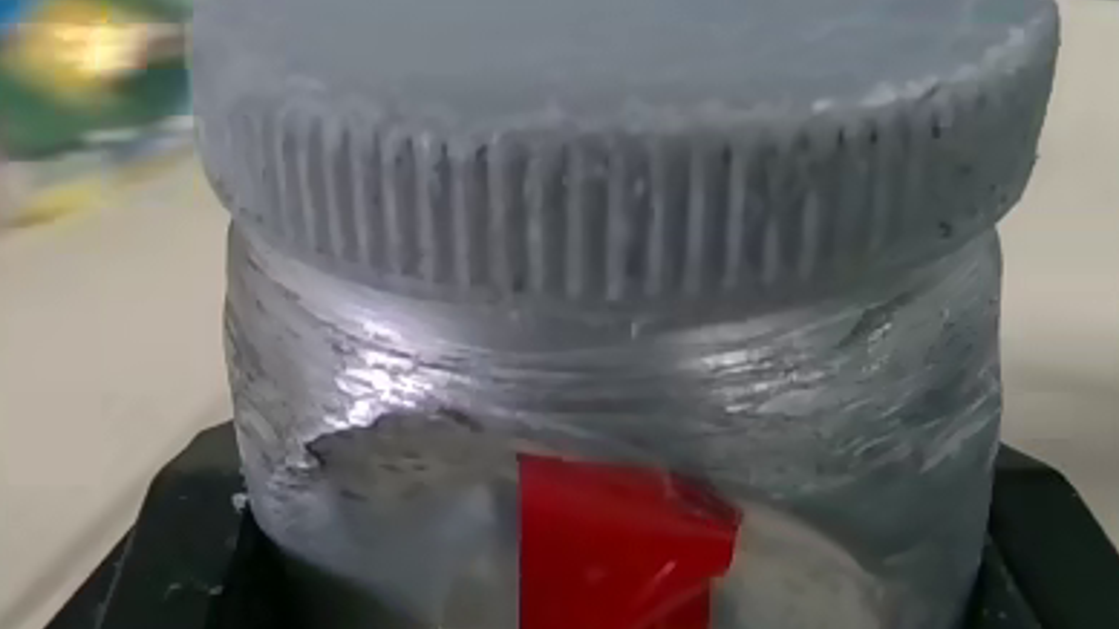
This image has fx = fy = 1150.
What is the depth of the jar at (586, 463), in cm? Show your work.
Actual span ≈ 4.4 cm
Edge pixels: (243, 463), (990, 463)
Apparent span = 990 - 243 = 747 px
Depth = focal length × actual span / apparent span = 1150 × 4.4 / 747 = 6.8 cm
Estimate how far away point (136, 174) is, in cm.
40.5
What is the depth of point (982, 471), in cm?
6.6
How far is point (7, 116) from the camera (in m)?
0.393
